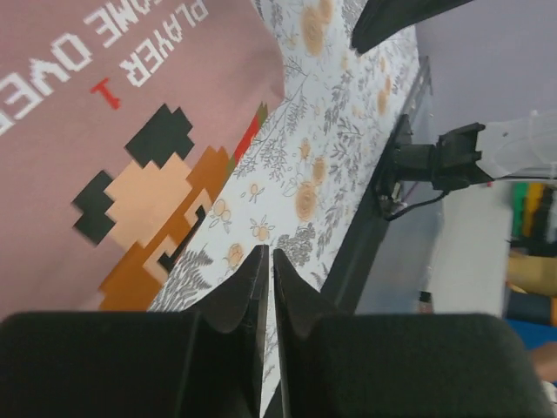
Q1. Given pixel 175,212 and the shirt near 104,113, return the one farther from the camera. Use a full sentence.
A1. Of the pair pixel 175,212 and the shirt near 104,113, the one farther out is pixel 175,212.

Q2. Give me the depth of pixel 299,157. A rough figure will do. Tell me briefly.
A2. Pixel 299,157 lies at roughly 35 cm from the camera.

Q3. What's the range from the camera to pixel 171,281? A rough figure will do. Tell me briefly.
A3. The image puts pixel 171,281 at a depth of 23 cm.

